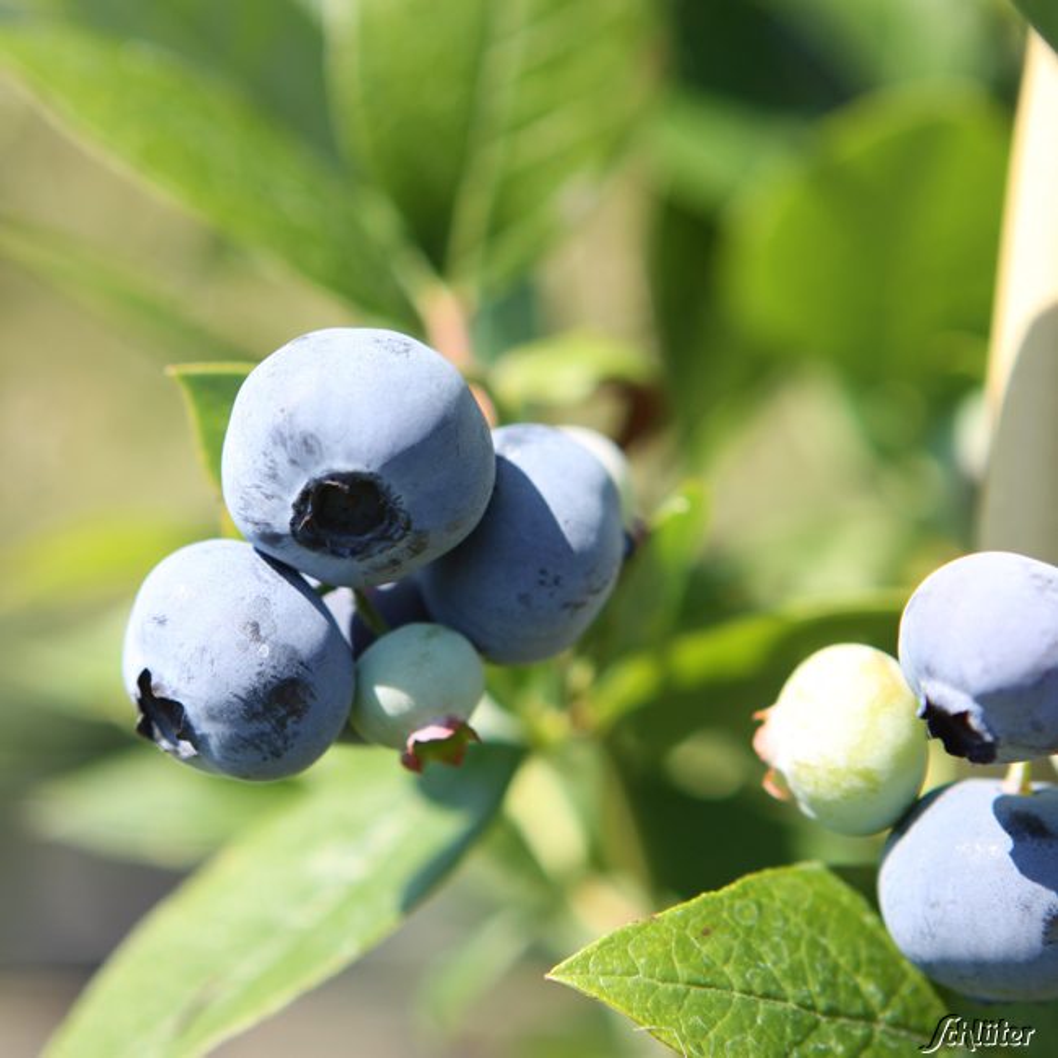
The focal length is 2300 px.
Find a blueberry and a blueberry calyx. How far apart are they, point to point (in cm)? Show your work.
Blueberry: pixel (355, 454), depth ≈ 13.6 cm
Blueberry calyx: pixel (347, 515), depth ≈ 13.9 cm
Offset across the image ≈ 0.4 cm
Depth offset = 13.9 − 13.6 = 0.3 cm
Straight-line distance = √(offset across the image² + depth offset²) = √(0.4² + 0.3²) = 0.5 cm
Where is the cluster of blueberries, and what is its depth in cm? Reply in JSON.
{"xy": [371, 562], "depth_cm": 14.0}
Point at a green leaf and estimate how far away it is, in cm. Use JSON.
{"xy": [762, 972], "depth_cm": 14.9}
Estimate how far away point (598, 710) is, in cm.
18.9
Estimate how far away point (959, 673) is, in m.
0.134
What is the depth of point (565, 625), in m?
0.148
